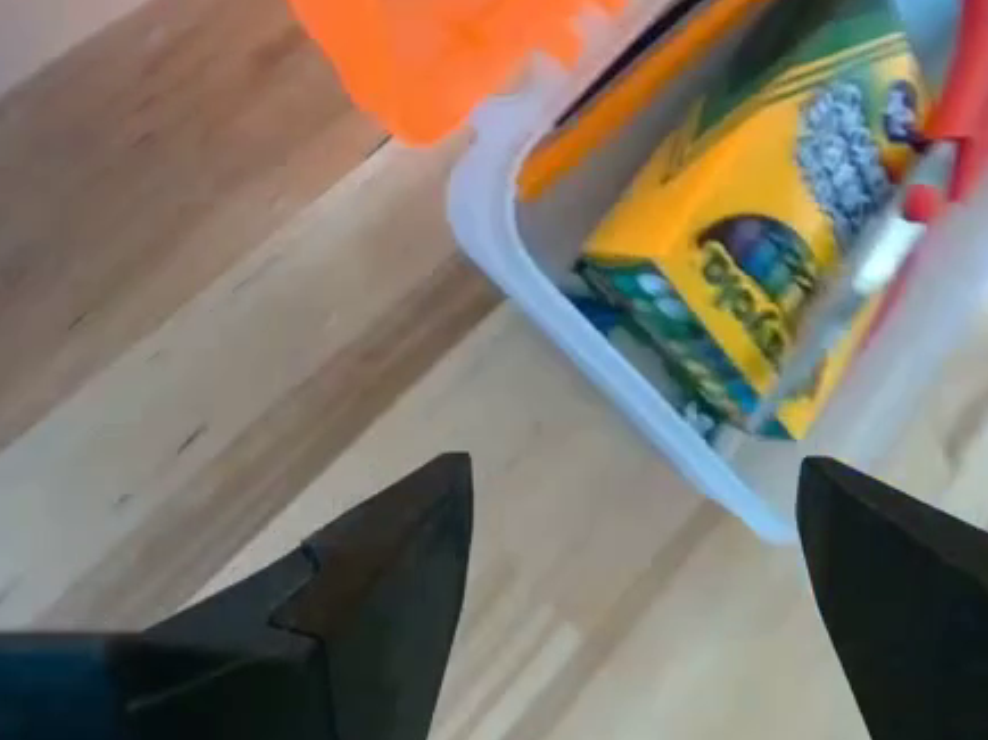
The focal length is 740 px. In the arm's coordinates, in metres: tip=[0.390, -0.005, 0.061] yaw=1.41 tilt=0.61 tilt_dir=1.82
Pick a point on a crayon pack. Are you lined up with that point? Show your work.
Crayon pack: at (761, 212)
Spot straight below the gripper: (453, 414)
Offset right in the image ~ 0.064 m
Offset up in the image ~ 0.046 m
Image right, in the arm's axes = (cos(yaw), sin(yaw)) = (cos(1.41), sin(1.41)) = (0.160, 0.987)
Image up, in the arm's axes = (-sin(yaw), cos(yaw)) = (-0.987, 0.160)
Move = offset right * image right + offset up * image up = 0.064 * (0.160, 0.987) + 0.046 * (-0.987, 0.160) = (-0.035, 0.071) m
Goal = tip + move = (0.390, -0.005) + (-0.035, 0.071) = (0.355, 0.066) m
Length of the move = sqrt((-0.035)**2 + 0.071**2) = 0.079 m
Lined up (within 0.02 m)? 0.079 >= 0.02, so no
